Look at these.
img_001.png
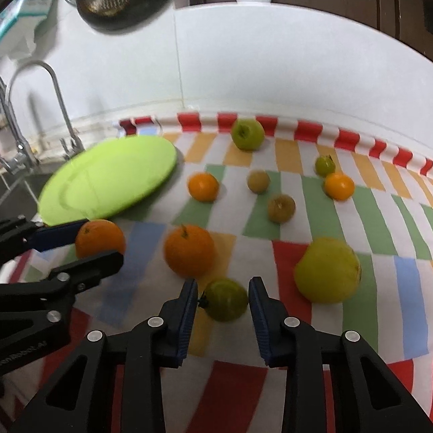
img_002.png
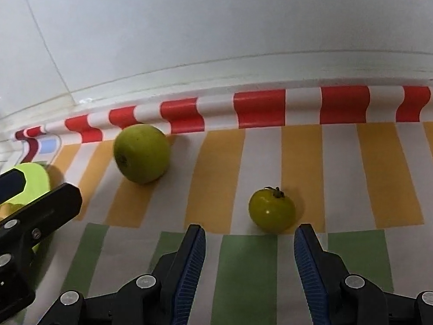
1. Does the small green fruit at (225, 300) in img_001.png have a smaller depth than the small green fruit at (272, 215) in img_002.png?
Yes
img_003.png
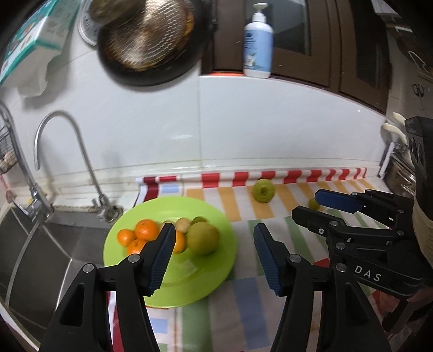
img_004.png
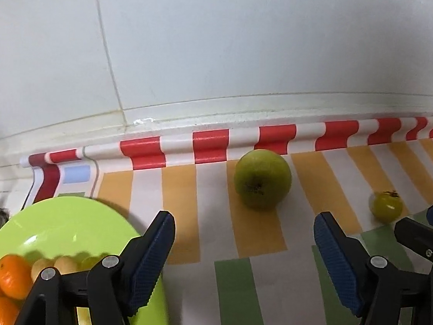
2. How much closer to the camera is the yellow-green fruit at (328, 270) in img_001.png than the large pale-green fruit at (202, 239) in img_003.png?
0.10 m
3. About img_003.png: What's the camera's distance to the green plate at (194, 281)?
0.20 m
